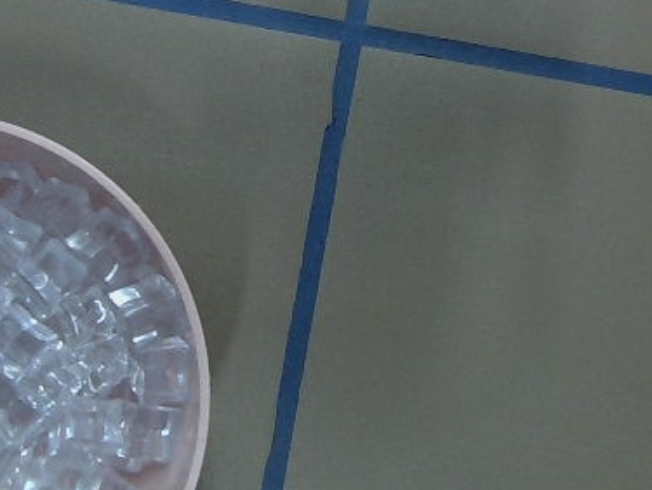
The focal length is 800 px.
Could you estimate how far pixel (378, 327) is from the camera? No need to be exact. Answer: Approx. 15in
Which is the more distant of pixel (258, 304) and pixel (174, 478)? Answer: Pixel (258, 304)
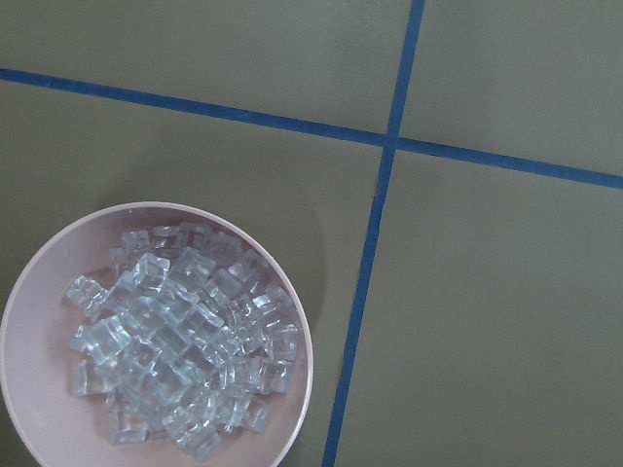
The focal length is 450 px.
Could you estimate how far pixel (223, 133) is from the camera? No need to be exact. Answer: Approx. 15in
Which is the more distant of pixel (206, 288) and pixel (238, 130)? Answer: Pixel (238, 130)
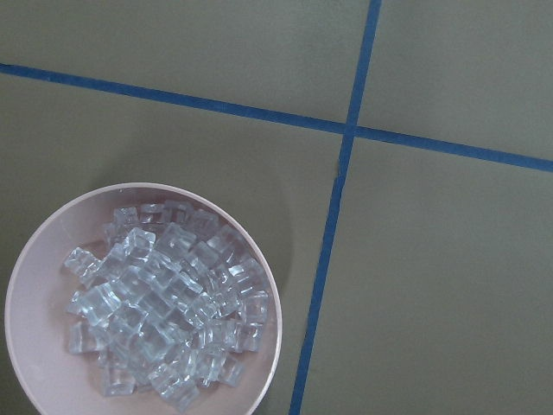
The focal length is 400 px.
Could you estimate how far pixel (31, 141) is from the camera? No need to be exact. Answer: Approx. 15in
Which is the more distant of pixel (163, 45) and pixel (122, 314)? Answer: Pixel (163, 45)
